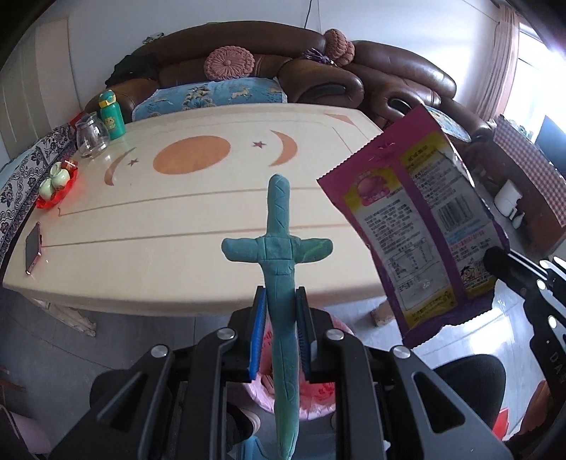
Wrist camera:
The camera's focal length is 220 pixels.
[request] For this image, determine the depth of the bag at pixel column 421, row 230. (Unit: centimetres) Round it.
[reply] approximately 13 centimetres
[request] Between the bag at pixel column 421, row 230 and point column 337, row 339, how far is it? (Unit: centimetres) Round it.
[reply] approximately 11 centimetres
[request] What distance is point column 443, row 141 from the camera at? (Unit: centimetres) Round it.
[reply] approximately 11 centimetres
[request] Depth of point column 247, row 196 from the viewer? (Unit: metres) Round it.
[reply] approximately 0.40 metres
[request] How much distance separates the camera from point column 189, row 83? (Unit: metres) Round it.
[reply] approximately 1.21 metres
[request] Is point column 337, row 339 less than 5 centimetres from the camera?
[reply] no
